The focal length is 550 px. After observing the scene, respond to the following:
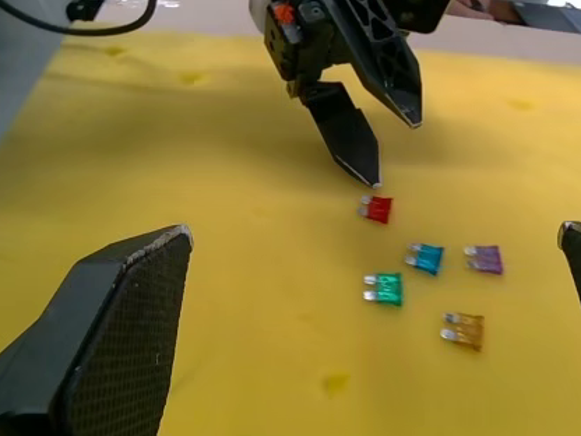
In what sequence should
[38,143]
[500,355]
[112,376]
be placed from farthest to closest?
[38,143]
[500,355]
[112,376]

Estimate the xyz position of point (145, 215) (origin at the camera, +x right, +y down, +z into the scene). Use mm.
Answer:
(-73, -1, 289)

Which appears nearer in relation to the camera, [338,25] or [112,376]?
[112,376]

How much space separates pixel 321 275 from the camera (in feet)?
0.891

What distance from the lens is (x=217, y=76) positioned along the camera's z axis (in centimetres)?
38.6

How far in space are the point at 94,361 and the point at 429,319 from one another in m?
0.216

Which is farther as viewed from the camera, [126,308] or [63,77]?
[63,77]

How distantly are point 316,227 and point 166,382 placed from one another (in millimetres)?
207

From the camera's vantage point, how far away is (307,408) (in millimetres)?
224

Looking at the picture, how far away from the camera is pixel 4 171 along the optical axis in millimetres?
302

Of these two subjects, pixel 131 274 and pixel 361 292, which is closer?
pixel 131 274

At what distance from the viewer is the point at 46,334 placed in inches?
2.62

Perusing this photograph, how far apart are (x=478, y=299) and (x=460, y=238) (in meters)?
0.041

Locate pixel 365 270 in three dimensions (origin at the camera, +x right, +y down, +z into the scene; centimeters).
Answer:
(3.8, 2.7, 27.7)

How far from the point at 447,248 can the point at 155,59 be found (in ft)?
0.791

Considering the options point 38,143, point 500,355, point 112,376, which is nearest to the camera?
point 112,376

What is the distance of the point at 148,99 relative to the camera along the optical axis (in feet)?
1.175

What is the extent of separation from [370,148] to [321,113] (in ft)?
0.122

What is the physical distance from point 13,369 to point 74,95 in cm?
32.2

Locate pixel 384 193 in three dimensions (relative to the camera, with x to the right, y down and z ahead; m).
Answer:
(0.056, -0.014, 0.319)

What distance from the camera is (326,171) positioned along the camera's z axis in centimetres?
32.7

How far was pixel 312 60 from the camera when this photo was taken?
30.0 centimetres

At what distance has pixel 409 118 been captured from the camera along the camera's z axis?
250 millimetres
